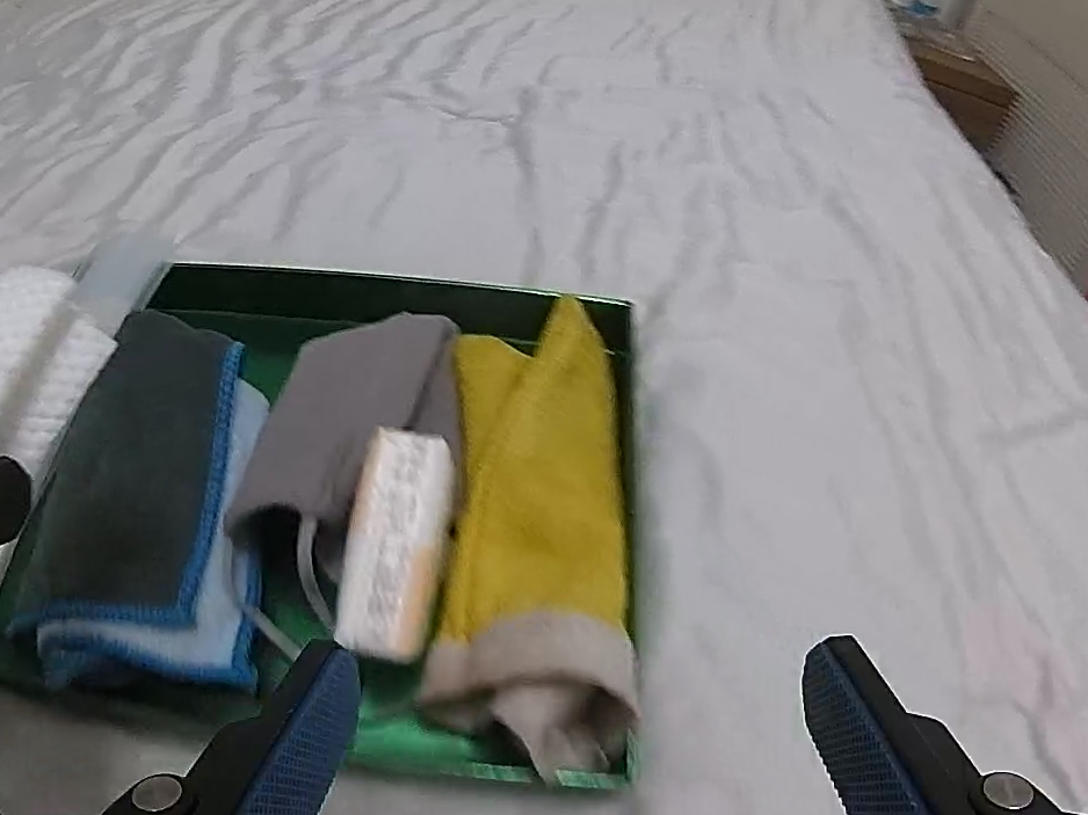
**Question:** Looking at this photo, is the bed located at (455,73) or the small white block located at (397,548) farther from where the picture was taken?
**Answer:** The bed is the farther one.

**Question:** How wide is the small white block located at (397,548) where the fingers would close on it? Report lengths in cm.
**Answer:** Roughly 2.6 cm.

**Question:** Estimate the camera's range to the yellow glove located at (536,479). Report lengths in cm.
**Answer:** About 20.2 cm.

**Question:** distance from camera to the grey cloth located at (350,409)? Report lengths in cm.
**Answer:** About 20.8 cm from the camera.

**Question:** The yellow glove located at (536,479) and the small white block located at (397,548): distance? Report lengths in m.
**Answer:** approx 0.045 m

